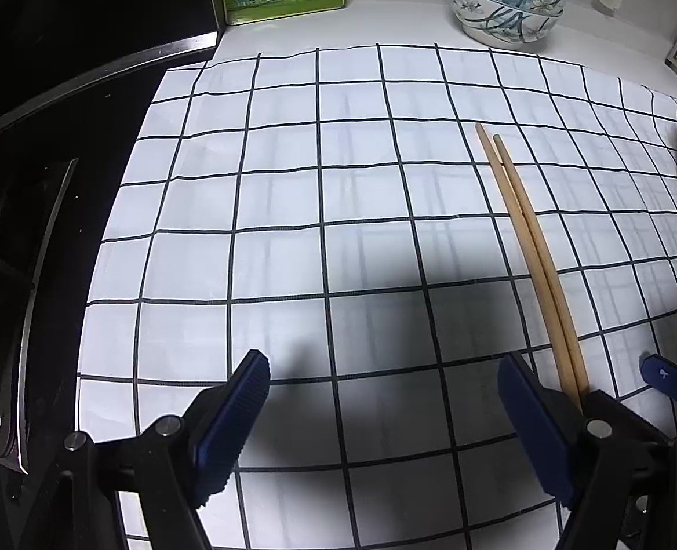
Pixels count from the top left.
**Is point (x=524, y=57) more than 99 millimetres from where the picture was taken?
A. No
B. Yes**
B

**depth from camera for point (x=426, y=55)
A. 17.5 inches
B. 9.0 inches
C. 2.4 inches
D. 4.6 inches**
B

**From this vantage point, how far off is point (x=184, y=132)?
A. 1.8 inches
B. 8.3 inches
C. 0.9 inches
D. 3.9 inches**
B

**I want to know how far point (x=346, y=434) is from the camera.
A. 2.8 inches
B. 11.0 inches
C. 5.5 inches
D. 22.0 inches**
C

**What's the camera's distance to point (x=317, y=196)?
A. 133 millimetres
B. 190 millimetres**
B

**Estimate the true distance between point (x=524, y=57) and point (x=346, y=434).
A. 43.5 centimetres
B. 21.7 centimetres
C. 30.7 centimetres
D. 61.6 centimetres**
C

